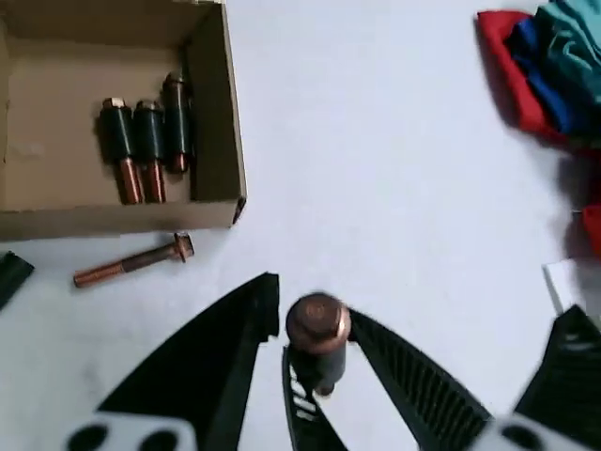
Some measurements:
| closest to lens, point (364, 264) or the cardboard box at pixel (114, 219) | the cardboard box at pixel (114, 219) |
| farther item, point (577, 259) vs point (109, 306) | point (577, 259) |
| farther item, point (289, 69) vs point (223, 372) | point (289, 69) |
